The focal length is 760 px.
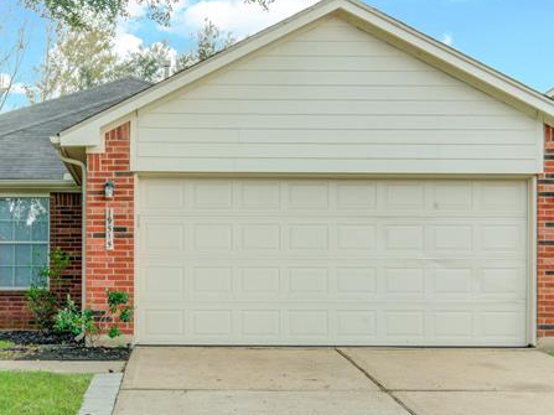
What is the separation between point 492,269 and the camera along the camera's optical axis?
1022 cm

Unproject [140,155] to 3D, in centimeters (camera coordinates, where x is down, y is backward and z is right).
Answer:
(-66, -948, -172)

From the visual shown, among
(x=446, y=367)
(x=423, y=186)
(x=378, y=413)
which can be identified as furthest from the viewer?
(x=423, y=186)

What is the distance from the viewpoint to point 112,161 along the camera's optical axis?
9.43 metres

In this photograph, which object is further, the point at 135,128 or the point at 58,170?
the point at 58,170

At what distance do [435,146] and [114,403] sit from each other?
5.55 metres

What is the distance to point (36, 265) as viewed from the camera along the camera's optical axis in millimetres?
12122

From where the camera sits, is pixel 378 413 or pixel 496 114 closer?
pixel 378 413

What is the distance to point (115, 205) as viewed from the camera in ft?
30.8

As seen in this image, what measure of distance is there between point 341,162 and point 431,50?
174 centimetres

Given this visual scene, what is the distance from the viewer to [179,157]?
9541 millimetres

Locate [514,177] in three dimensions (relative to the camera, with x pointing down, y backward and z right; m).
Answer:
(-0.36, -10.29, 2.95)

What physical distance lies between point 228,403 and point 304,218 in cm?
382

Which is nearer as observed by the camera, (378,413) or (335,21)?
(378,413)

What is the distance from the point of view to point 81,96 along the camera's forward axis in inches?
652

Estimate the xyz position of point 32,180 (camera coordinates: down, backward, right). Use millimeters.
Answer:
(-445, -11676, -3875)

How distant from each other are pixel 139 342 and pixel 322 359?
233cm

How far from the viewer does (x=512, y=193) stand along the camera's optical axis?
407 inches

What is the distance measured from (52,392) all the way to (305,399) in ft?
7.44

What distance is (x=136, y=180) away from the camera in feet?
31.4

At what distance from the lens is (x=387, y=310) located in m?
10.0

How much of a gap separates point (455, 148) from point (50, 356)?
565 cm

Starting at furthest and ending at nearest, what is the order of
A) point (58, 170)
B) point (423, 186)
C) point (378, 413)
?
1. point (58, 170)
2. point (423, 186)
3. point (378, 413)
